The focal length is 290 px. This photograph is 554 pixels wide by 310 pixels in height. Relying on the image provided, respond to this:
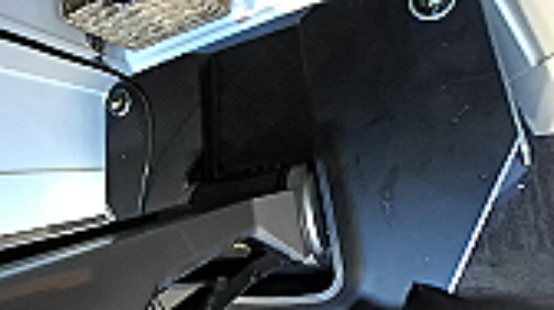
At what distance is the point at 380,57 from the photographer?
0.39 metres

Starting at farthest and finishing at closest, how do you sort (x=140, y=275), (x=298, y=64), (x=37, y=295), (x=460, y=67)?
(x=298, y=64), (x=460, y=67), (x=140, y=275), (x=37, y=295)

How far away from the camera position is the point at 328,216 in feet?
1.18

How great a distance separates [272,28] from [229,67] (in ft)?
0.35

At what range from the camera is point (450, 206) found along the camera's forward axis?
1.116ft

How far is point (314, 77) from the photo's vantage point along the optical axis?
16.70 inches

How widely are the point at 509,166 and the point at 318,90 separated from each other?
9.73 inches

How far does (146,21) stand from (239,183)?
459 millimetres

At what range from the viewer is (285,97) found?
0.47 metres

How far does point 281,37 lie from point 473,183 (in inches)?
14.26

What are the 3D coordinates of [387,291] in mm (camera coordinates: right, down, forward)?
(146, 165, 353)

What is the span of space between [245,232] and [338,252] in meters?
0.17

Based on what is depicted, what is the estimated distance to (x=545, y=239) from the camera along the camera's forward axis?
537 mm

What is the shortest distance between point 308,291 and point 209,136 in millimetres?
287

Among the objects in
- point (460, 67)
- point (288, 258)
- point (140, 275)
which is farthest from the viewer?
point (460, 67)

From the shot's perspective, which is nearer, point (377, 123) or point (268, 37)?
point (377, 123)

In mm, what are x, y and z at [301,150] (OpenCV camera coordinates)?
(50, -12, 443)

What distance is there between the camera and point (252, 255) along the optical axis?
270 millimetres

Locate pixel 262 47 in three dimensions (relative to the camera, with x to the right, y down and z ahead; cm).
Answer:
(-1.3, -19.6, 51.2)

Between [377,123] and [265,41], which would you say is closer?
[377,123]

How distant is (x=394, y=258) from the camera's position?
1.165ft

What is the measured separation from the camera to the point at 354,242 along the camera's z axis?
0.37 m

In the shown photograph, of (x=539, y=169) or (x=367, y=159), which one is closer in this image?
(x=367, y=159)
